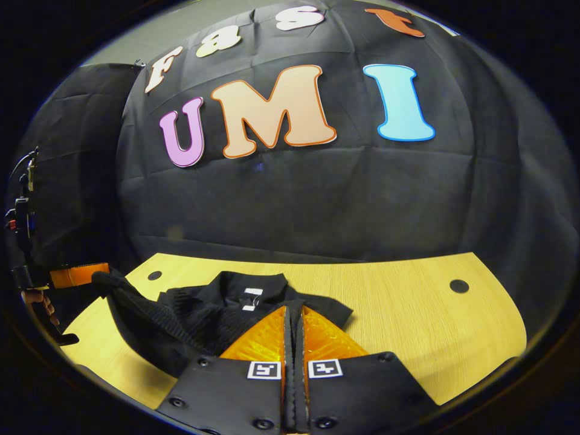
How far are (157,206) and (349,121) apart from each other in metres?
0.833

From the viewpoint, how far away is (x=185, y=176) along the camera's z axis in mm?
665

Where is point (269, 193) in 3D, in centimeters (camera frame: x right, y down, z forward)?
(-6.1, -8.3, 59.1)

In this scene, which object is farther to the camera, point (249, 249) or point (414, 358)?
point (249, 249)

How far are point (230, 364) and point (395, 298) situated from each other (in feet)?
1.186

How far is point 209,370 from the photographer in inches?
1.97

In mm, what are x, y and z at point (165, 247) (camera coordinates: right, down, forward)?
(-597, 147, 813)

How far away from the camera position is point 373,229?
0.526 meters

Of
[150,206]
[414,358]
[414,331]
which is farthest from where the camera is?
[150,206]

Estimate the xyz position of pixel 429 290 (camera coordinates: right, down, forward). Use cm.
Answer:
(28.9, 16.1, 30.7)

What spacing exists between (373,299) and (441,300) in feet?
0.483

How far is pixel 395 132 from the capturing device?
42.8cm

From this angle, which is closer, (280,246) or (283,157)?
(283,157)

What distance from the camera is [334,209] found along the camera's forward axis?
0.545 m

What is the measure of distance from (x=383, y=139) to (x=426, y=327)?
1.607 feet

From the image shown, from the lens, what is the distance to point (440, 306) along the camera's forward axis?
259mm

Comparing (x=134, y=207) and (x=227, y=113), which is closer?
(x=227, y=113)

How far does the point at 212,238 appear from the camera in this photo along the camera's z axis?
70.9 centimetres

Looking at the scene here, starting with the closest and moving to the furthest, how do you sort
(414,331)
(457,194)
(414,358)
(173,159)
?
(414,358) < (414,331) < (457,194) < (173,159)

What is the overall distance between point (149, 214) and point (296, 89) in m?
0.855

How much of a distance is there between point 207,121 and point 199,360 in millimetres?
723

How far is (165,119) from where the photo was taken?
0.618 m

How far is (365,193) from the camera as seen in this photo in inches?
19.90
